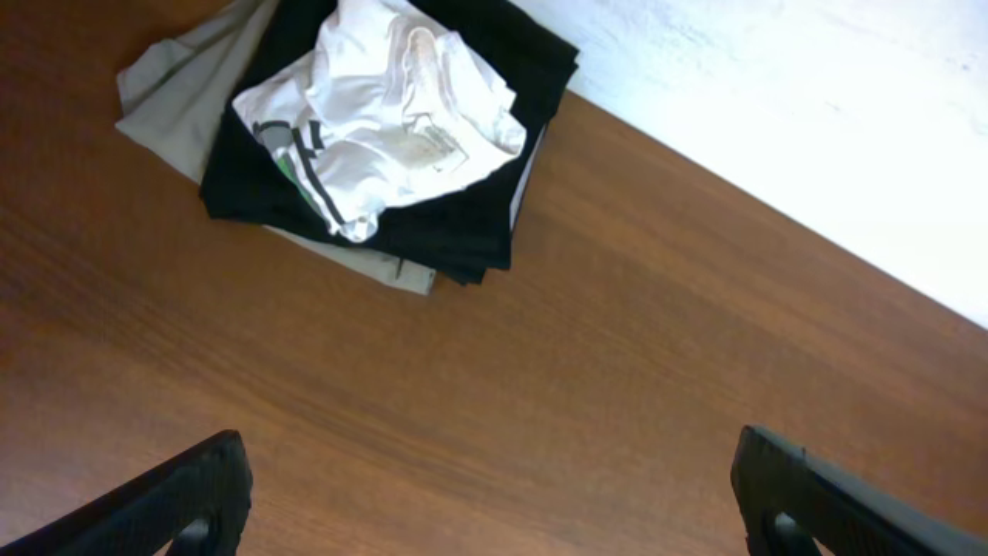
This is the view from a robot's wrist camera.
the white cloth near (382, 122) camera range (cm)	41
finger alignment to the white cloth near (382, 122) (cm; use signs: + is right and down)	[-9, -1]
